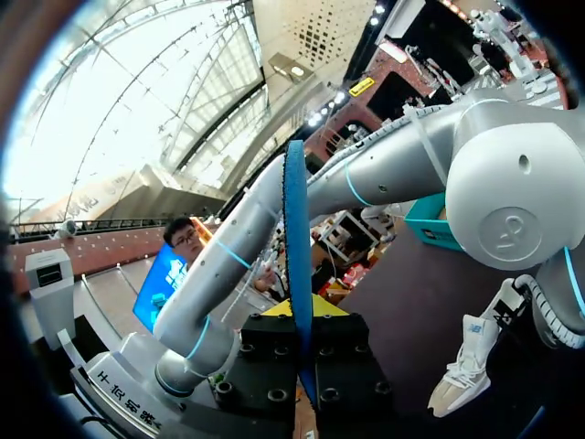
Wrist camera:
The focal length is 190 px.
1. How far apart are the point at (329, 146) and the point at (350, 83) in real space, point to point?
259.1 centimeters
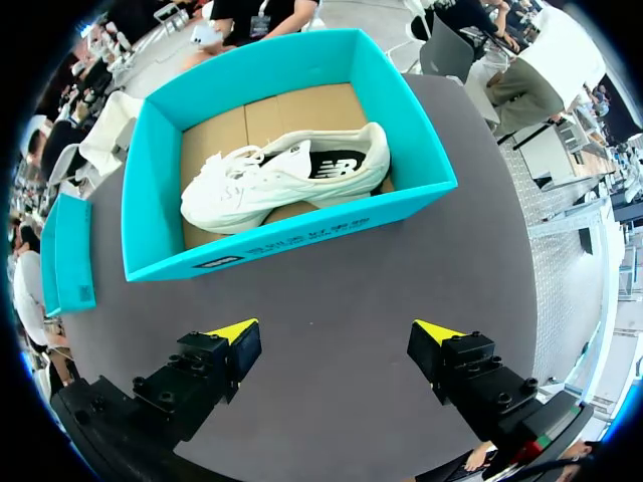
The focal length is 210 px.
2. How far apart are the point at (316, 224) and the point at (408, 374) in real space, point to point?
29.2 centimeters
